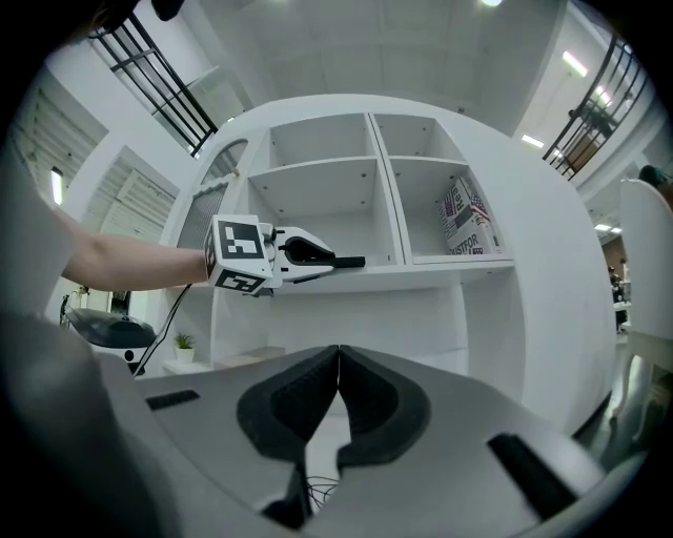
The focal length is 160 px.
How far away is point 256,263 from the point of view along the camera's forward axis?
0.572 ft

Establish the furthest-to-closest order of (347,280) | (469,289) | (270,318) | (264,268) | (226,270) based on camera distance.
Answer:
(270,318)
(469,289)
(347,280)
(264,268)
(226,270)

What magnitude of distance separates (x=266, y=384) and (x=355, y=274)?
10.07 inches

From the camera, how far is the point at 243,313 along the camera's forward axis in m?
0.39

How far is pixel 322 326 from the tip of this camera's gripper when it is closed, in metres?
0.45

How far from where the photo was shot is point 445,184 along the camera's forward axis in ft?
1.45

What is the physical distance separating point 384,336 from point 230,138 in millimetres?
1047

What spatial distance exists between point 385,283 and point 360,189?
0.32 m

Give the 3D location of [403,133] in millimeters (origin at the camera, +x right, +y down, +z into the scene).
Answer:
(278, -581, 536)

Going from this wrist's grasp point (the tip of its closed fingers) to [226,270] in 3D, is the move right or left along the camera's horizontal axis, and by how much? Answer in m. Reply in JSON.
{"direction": "left", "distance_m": 0.114}

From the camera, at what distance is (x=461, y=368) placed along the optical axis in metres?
0.43

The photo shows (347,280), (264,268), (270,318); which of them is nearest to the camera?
(264,268)

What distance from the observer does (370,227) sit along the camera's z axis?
23.35 inches

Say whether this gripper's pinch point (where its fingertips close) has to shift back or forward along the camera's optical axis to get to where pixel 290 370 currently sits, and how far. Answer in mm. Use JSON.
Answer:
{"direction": "back", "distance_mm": 36}

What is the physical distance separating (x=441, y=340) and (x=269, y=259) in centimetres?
59.1

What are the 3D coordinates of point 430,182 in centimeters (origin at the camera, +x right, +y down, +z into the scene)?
(30.2, -28.4, 44.3)

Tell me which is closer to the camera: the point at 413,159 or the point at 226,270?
the point at 226,270

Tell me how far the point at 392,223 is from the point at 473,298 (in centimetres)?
39.4

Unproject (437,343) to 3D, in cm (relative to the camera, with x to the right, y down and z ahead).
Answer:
(34.7, 26.2, 47.3)

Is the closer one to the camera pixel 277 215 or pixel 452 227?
pixel 452 227

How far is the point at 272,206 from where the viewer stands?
56.1 cm

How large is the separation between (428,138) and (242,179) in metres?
0.76

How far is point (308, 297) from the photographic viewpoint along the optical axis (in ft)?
1.85

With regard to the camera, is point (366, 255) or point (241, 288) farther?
point (366, 255)

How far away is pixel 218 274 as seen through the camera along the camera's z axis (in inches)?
6.02

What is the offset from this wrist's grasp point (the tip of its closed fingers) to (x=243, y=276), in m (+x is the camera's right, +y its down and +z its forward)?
(-0.103, -0.043, 0.061)

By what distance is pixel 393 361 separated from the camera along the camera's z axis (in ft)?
0.26
